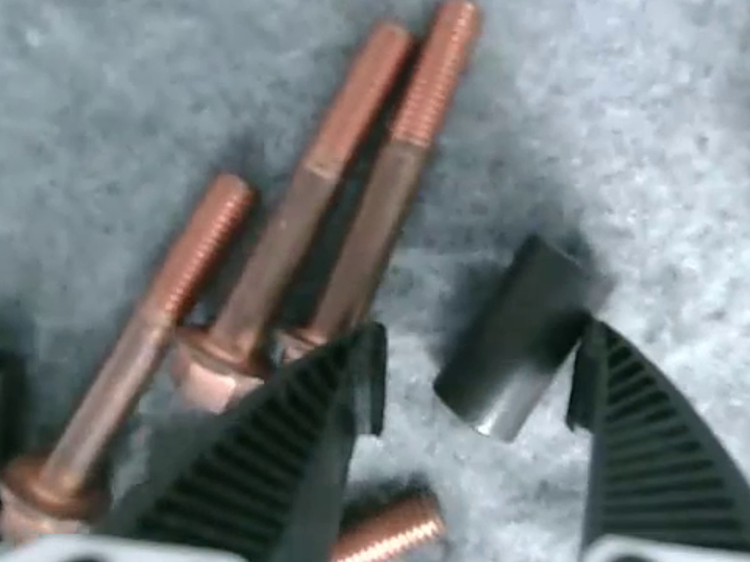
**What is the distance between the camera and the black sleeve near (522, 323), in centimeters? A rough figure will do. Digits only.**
12

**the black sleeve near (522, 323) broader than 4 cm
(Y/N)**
N.

